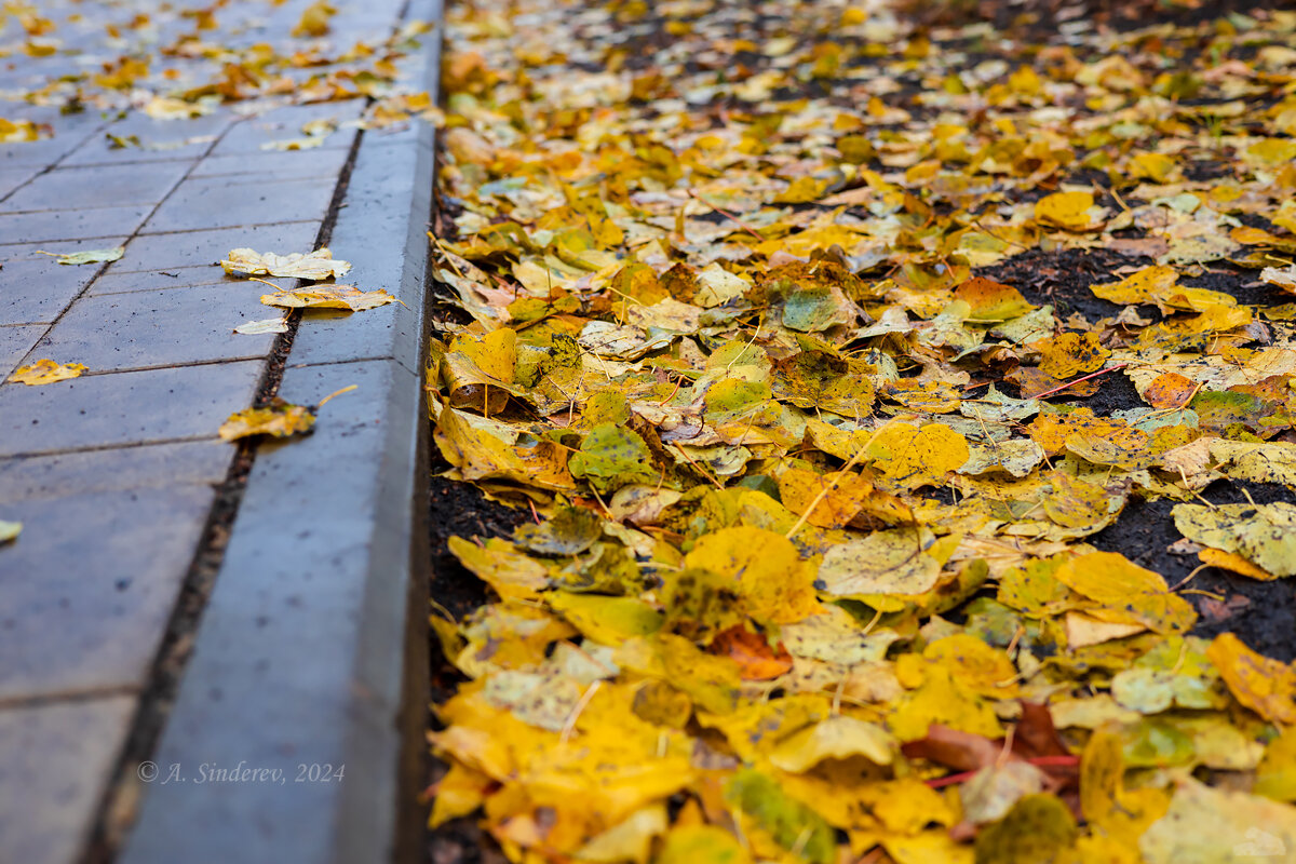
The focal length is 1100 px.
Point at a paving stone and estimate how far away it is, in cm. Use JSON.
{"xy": [161, 328], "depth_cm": 65.1}
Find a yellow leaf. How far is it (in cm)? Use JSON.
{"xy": [1126, 592], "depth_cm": 51.3}
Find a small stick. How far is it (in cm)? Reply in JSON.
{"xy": [1077, 381], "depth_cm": 69.1}
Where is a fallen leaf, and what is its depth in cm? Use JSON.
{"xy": [328, 298], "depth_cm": 66.4}
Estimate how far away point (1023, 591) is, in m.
0.523
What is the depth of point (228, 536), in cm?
48.8
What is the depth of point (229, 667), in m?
0.428
